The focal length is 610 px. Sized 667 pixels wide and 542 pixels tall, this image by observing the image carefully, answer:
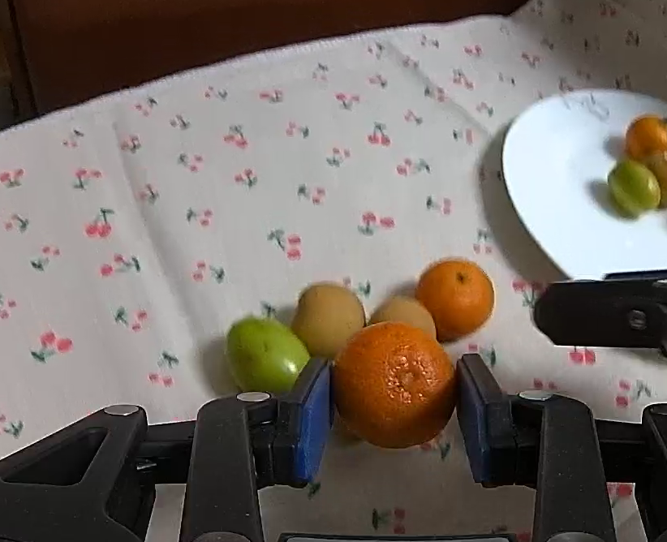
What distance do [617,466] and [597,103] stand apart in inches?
12.29

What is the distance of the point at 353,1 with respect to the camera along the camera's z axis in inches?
15.89

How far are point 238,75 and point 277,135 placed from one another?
2.51 inches

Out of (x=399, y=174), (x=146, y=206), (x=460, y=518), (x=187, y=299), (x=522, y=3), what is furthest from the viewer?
(x=522, y=3)

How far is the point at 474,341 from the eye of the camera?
0.790 ft

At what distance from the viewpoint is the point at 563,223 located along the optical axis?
27.6 cm

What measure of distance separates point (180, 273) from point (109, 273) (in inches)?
1.26

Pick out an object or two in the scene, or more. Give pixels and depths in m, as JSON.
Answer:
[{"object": "orange mandarin", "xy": [393, 381], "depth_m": 0.139}, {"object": "plate", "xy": [549, 174], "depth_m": 0.301}, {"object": "cherry-print cloth", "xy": [154, 192], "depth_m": 0.284}]

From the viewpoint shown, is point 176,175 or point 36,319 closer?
point 36,319

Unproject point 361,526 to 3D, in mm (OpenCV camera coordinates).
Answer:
(8, 84, 188)

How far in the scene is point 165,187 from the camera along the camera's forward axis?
288mm

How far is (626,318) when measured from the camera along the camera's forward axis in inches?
5.60

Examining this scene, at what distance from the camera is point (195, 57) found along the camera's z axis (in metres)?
0.397

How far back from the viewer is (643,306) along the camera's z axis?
13.7cm

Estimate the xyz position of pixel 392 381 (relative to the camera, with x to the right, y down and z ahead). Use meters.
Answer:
(0.013, 0.026, 0.139)

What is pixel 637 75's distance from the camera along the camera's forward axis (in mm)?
376

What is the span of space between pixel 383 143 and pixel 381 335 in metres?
0.193

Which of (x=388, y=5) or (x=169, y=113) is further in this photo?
(x=388, y=5)
